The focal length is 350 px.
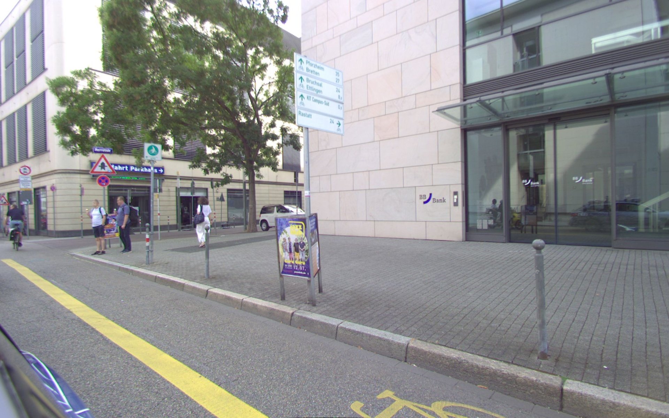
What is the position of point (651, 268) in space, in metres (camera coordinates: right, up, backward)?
(5.55, -1.02, -6.00)

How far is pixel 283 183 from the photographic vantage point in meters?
38.4

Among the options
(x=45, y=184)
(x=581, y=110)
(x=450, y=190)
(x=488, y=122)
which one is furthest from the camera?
(x=45, y=184)

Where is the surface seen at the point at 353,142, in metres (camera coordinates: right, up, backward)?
(0.91, 2.37, -13.04)

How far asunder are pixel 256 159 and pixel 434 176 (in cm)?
1213

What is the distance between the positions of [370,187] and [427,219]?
244 cm

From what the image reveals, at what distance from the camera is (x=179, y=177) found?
28.6 m

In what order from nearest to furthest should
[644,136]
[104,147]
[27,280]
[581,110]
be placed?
1. [27,280]
2. [581,110]
3. [104,147]
4. [644,136]

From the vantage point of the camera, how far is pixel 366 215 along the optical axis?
500 inches

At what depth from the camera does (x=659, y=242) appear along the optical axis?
7761mm

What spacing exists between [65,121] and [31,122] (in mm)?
15044

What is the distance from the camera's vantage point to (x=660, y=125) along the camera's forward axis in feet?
65.9

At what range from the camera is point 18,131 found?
28324 millimetres

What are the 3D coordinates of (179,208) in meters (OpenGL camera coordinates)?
(-11.46, -0.06, -26.53)

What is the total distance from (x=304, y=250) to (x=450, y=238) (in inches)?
278

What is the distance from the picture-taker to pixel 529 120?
9.45 m

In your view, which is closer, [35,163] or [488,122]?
[488,122]

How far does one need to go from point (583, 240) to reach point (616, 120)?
2882mm

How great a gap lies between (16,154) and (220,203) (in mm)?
16477

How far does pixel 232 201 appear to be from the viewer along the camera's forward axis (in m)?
33.2

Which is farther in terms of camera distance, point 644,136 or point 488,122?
point 644,136

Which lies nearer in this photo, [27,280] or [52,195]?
[27,280]

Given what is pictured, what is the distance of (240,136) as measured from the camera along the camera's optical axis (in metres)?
18.8
